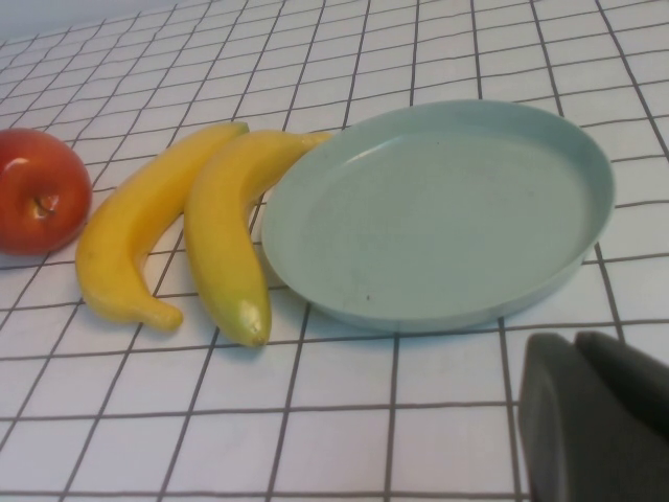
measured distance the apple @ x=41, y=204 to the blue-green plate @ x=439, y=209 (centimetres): 24.7
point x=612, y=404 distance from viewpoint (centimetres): 8.9
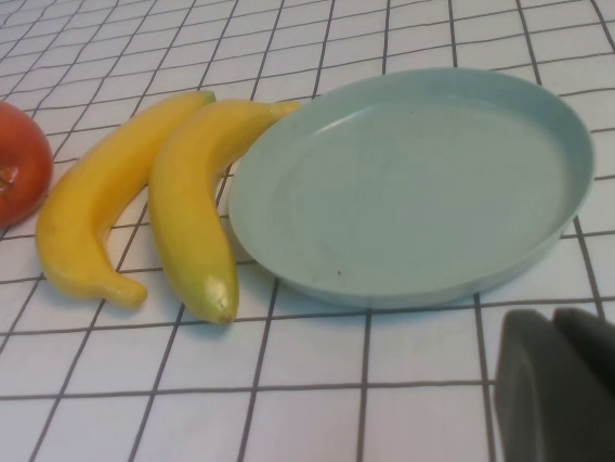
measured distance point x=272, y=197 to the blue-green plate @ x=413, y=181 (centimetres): 7.6
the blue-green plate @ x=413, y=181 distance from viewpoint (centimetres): 34.0
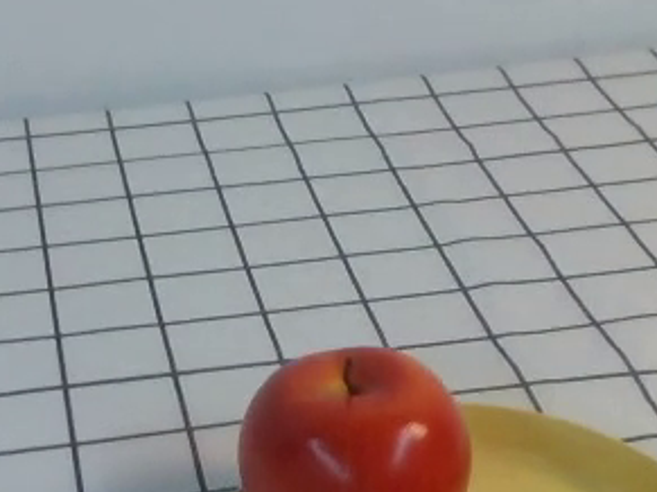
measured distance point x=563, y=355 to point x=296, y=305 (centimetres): 11.8
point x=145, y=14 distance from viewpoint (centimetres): 75.5
